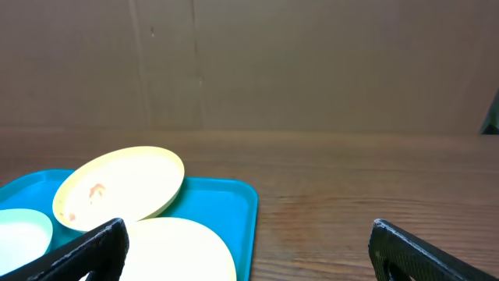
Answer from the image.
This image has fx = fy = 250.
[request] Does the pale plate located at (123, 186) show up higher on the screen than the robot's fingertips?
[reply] Yes
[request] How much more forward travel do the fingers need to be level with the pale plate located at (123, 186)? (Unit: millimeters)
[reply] 275 mm
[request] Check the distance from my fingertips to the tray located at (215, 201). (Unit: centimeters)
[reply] 30.3 cm
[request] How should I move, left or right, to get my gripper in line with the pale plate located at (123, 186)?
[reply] Left
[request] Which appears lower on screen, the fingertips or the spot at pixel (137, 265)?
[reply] The spot at pixel (137, 265)
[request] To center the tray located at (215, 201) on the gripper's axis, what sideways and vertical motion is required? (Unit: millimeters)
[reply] 50 mm to the left / 177 mm down
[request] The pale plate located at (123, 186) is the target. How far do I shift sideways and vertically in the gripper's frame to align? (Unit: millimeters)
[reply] 208 mm to the left / 174 mm down
